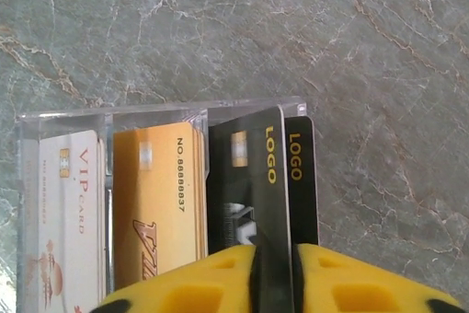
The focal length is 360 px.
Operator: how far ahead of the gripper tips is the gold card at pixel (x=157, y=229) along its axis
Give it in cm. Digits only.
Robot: 2.5
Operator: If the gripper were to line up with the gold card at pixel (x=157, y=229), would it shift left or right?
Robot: left
